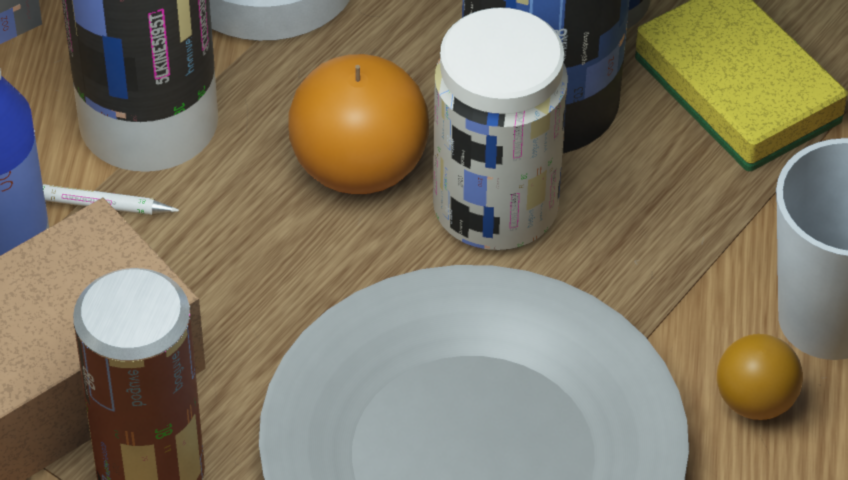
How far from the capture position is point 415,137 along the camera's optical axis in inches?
56.78

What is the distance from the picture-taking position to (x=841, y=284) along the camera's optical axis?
1.351 m

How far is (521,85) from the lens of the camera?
53.58 inches

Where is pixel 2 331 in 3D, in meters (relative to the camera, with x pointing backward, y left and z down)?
(-1.343, 0.205, 0.044)

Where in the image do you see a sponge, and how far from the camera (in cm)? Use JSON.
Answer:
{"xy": [741, 78], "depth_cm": 149.7}

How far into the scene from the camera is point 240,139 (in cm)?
150.1

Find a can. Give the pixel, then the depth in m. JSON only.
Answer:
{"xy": [139, 377], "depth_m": 1.256}

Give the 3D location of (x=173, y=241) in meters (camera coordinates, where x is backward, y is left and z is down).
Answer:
(-1.456, 0.132, 0.001)

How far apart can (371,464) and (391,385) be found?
49 millimetres

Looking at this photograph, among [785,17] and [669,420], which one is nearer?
[669,420]

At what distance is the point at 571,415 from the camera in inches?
54.39

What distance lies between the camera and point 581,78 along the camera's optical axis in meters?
1.453

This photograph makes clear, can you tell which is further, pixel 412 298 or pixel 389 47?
pixel 389 47

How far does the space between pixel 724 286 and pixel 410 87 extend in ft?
0.636

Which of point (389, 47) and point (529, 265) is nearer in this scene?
point (529, 265)

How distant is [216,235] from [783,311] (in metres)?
0.299

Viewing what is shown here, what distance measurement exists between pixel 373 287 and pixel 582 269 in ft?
0.376

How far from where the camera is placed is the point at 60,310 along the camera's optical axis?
135.1 cm

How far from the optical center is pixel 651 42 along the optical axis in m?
1.515
